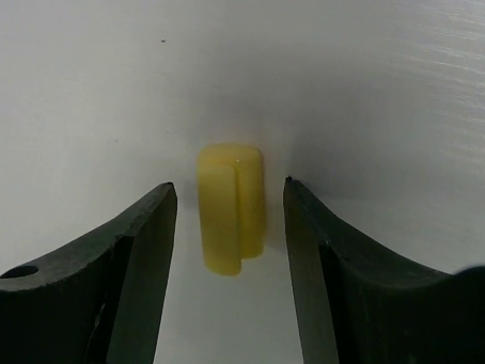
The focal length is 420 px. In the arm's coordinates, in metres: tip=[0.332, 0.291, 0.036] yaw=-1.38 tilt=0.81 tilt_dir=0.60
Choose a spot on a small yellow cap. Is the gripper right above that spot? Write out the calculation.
Small yellow cap: pixel (230, 219)
Where the gripper would land: (229, 191)
Gap right in the picture ≈ 0.005 m
Gap up in the picture ≈ -0.006 m
Picture right, in the arm's axes = (cos(yaw), sin(yaw)) = (cos(-1.38), sin(-1.38)) = (0.190, -0.982)
Picture up, in the arm's axes = (-sin(yaw), cos(yaw)) = (0.982, 0.190)
Move = gap right × picture right + gap up × picture up = 0.005 × (0.190, -0.982) + (-0.006) × (0.982, 0.190) = (-0.005, -0.006) m
Target = tip + move = (0.332, 0.291) + (-0.005, -0.006) = (0.327, 0.285) m
Length of the move = √((-0.005)² + (-0.006)²) = 0.008 m
Lined up (within 0.02 m)? 0.008 < 0.02, so yes
